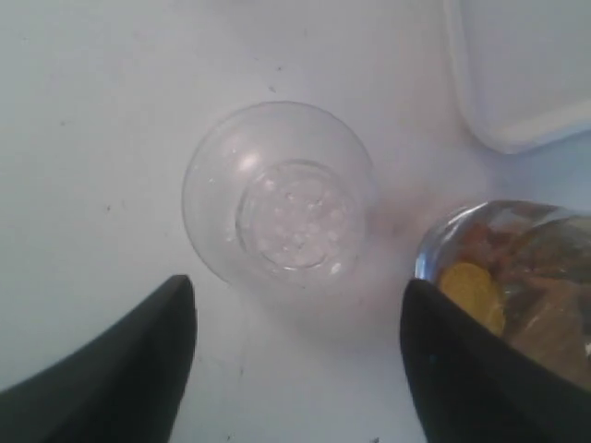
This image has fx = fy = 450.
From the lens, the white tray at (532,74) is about 22.6 cm away.
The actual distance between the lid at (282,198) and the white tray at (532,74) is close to 13.8 cm.
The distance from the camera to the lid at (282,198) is 21.9 cm.
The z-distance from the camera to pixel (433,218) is 23.3 cm.
